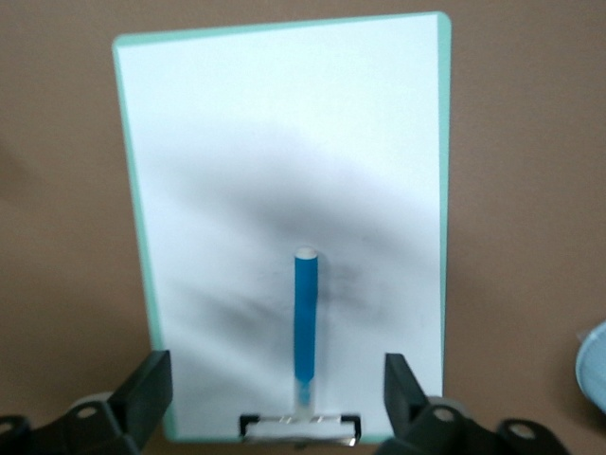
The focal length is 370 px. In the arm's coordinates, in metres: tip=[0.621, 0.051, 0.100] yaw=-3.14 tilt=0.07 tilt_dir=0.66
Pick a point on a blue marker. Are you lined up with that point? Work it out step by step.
Blue marker: at (306, 256)
Going straight down, the gripper lands at: (296, 292)
Gap right in the picture ≈ 0.007 m
Gap up in the picture ≈ 0.026 m
Picture right, in the arm's axes = (cos(yaw), sin(yaw)) = (cos(-3.14), sin(-3.14)) = (-1.000, -0.002)
Picture up, in the arm's axes = (-sin(yaw), cos(yaw)) = (0.002, -1.000)
Move = gap right · picture right + gap up · picture up = 0.007 · (-1.000, -0.002) + 0.026 · (0.002, -1.000) = (-0.007, -0.026) m
Goal = tip + move = (0.621, 0.051) + (-0.007, -0.026) = (0.614, 0.025) m
Distance to move = √((-0.007)² + (-0.026)²) = 0.027 m
Lined up (within 0.02 m)? 0.027 ≥ 0.02, so no
